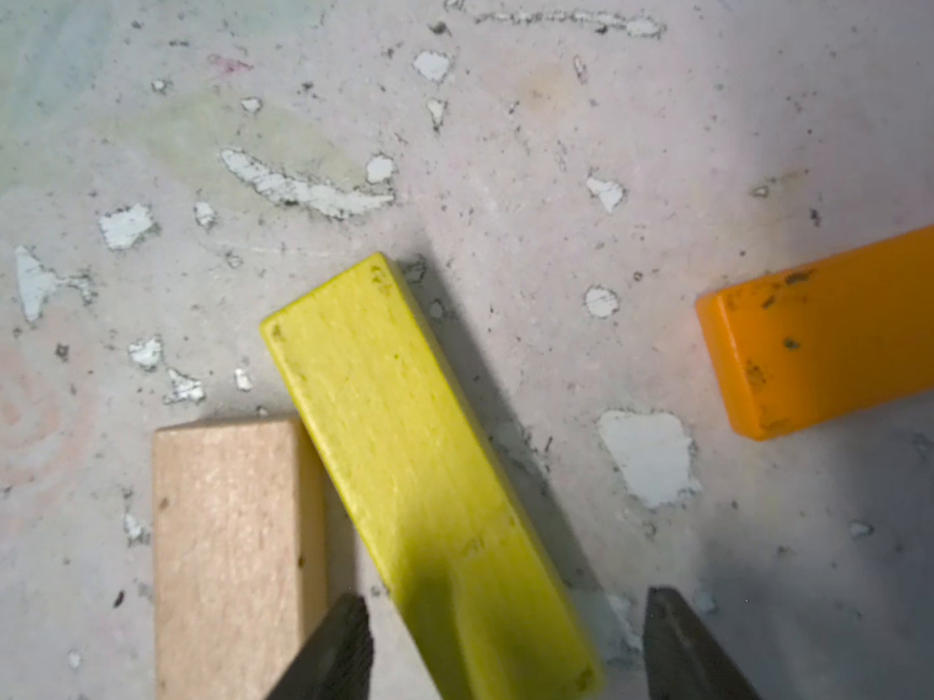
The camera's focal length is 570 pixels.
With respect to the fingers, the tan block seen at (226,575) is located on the left.
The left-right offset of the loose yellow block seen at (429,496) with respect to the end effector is 13 mm to the left.
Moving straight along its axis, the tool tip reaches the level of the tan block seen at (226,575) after 14 mm.
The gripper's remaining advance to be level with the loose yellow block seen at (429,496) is 19 mm.
